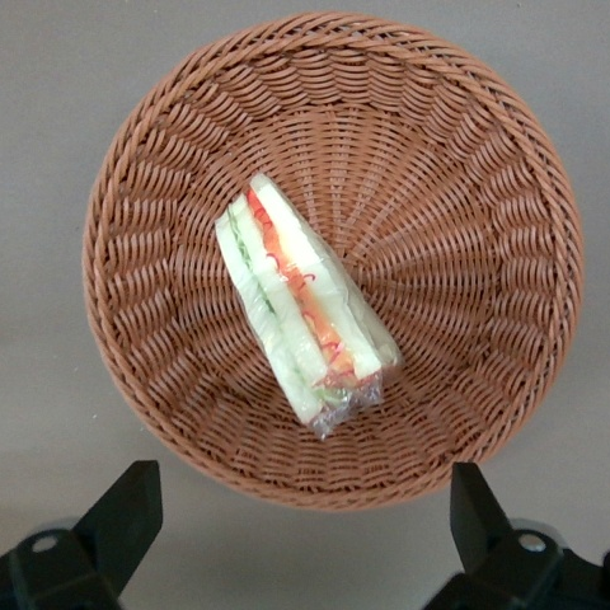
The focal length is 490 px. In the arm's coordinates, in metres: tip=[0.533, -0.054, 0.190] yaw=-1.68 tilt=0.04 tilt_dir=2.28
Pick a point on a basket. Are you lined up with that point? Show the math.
Basket: pixel (470, 165)
Spot straight below the gripper: (322, 401)
Error right in the picture ≈ 0.087 m
Error up in the picture ≈ 0.112 m
Picture right, in the arm's axes = (cos(yaw), sin(yaw)) = (cos(-1.68), sin(-1.68)) = (-0.109, -0.994)
Picture up, in the arm's axes = (-sin(yaw), cos(yaw)) = (0.994, -0.109)
Move = error right × picture right + error up × picture up = 0.087 × (-0.109, -0.994) + 0.112 × (0.994, -0.109) = (0.102, -0.099) m
Goal = tip + move = (0.533, -0.054) + (0.102, -0.099) = (0.635, -0.153) m
Distance to move = √(0.102² + (-0.099)²) = 0.142 m
Lined up (within 0.02 m)? 0.142 ≥ 0.02, so no
